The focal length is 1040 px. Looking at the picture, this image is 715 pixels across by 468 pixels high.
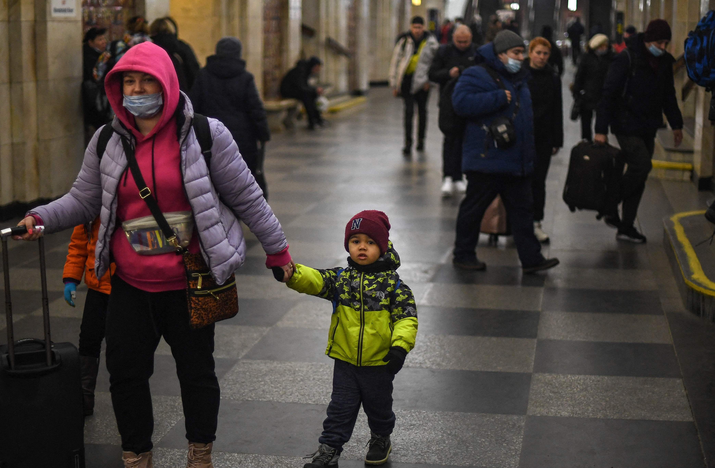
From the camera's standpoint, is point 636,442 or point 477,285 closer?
point 636,442

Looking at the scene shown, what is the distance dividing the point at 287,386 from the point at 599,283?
2911mm

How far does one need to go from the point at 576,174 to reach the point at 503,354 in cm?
283

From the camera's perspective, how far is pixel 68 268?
424cm

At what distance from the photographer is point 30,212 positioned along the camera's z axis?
12.0 ft

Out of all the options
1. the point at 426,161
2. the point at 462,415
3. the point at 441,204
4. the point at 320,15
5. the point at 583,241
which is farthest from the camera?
the point at 320,15

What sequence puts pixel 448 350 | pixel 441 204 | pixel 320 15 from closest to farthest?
pixel 448 350
pixel 441 204
pixel 320 15

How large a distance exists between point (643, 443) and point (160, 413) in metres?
2.10

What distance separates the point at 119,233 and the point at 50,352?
0.48 metres

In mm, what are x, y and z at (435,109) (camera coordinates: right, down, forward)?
(1759, -2803, 23570)

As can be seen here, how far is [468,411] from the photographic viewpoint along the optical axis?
4.69 meters

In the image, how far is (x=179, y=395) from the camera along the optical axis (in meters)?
4.92

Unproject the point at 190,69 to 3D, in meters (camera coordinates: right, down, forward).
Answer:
(-1.73, -1.71, 10.85)

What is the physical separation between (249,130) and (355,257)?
5016 mm

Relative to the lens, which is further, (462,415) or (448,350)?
(448,350)

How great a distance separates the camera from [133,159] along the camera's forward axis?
355 centimetres

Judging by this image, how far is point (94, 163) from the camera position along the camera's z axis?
371 centimetres

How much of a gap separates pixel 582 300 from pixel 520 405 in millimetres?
2057

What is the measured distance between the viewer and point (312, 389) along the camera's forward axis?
197 inches

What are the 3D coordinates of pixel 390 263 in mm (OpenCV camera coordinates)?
(125, 114, 3982)

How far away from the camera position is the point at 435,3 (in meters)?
44.1

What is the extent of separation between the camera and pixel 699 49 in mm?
6416

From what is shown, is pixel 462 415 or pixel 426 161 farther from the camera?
pixel 426 161
